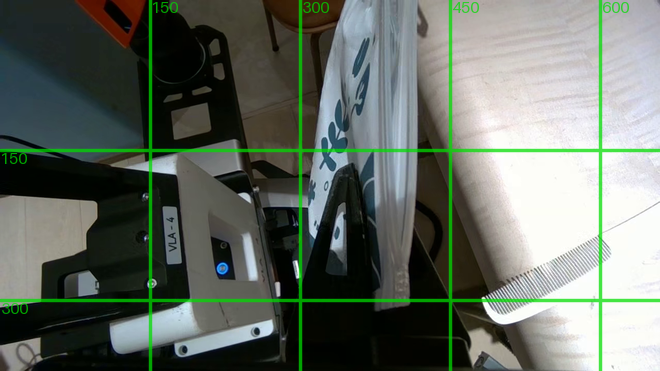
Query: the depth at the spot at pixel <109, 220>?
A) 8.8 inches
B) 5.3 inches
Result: A
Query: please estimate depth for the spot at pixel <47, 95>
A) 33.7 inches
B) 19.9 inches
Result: A
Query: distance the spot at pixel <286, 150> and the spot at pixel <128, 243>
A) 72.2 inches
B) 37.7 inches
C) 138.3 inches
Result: B
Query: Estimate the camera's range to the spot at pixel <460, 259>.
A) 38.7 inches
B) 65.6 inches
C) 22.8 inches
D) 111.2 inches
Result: A
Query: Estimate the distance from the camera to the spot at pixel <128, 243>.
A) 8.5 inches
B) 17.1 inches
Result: A
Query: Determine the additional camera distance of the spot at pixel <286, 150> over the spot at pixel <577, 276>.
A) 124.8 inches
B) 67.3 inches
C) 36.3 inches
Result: C
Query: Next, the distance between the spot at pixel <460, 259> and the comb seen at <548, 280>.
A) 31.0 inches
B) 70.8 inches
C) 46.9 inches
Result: A
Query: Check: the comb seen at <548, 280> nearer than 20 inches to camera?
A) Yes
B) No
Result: A
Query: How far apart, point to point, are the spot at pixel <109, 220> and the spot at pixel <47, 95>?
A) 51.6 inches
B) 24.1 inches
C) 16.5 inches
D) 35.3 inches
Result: D
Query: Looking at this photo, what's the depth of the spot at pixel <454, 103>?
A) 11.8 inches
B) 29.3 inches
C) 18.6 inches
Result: A
